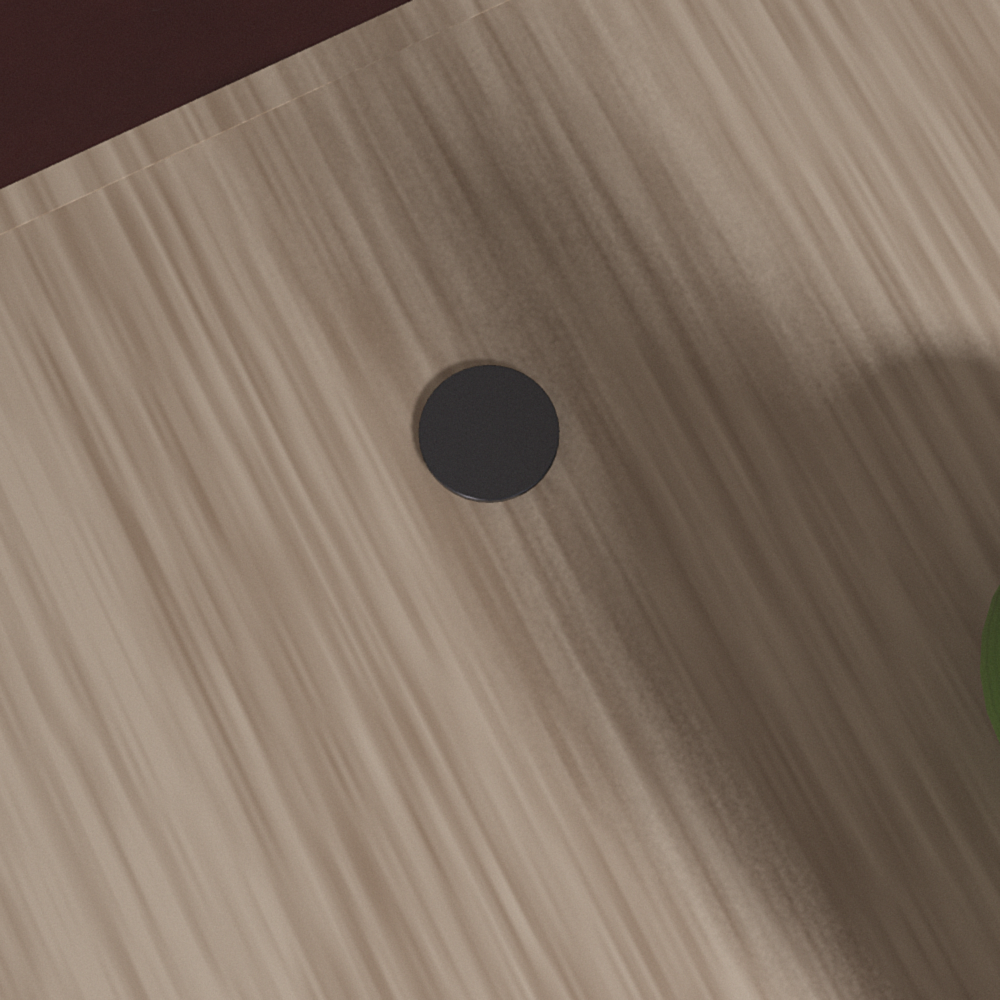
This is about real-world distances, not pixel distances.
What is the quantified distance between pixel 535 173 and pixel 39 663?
127 mm

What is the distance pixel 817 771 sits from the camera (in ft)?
1.188

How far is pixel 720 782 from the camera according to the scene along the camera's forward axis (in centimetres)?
36.1

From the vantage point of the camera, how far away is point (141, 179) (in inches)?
15.28

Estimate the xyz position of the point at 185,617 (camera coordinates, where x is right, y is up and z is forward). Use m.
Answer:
(-0.055, -0.021, 0.368)

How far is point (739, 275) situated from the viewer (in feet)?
1.259

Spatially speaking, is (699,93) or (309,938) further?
(699,93)

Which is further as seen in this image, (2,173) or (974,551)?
(2,173)

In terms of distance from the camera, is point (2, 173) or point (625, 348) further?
point (2, 173)

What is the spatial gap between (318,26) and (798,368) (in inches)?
29.40

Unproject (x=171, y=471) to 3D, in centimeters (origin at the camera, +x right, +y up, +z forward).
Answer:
(-5.9, 0.5, 37.5)

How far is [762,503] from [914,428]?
31 mm

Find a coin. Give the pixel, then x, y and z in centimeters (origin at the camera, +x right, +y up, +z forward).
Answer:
(489, 433), at (-0.2, 1.2, 37.4)

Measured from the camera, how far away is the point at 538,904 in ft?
1.169

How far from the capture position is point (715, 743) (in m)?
0.363

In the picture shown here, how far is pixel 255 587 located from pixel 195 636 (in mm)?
14

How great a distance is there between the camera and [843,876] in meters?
0.358

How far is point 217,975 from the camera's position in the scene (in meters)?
0.353
